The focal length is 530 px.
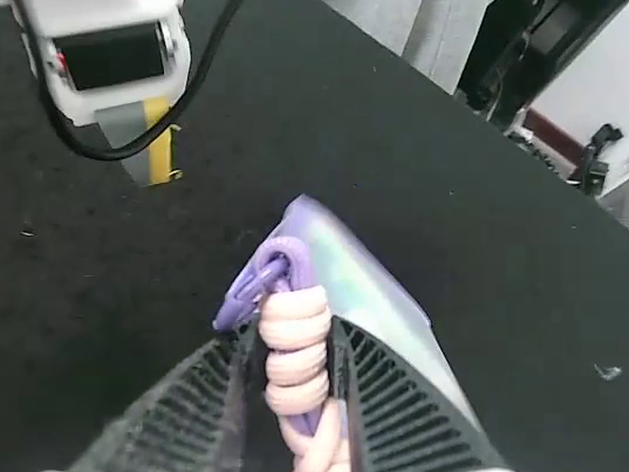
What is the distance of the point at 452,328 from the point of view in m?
0.360

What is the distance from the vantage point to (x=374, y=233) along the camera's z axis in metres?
0.382

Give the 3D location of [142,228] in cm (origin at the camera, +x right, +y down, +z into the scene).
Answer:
(-10.5, -0.4, 33.0)

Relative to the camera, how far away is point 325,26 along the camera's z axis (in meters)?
0.485

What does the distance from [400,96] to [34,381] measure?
0.350 m

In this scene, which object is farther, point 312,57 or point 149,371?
point 312,57

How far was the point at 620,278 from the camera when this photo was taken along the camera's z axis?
433 millimetres

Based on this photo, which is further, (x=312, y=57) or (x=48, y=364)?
(x=312, y=57)

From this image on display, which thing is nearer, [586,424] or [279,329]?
[279,329]

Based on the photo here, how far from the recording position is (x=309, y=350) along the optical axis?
0.410 feet

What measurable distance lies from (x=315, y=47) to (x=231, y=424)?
42.0cm

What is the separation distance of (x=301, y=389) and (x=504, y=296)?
0.985 feet

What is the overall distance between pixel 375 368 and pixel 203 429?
36 mm

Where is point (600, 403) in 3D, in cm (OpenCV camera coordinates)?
(19.8, 11.6, 36.4)

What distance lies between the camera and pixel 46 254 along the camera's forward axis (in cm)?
30.5

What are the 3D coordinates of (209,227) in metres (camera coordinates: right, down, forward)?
(-0.068, -0.005, 0.344)

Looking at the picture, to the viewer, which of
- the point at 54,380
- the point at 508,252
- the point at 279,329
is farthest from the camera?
the point at 508,252

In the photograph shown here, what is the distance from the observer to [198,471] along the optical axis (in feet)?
0.272

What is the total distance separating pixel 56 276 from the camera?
300 mm

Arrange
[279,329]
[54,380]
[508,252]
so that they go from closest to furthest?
[279,329] → [54,380] → [508,252]

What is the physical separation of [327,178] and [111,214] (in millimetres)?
151

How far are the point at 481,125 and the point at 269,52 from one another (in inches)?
7.86

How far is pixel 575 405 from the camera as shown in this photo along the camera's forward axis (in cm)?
35.7
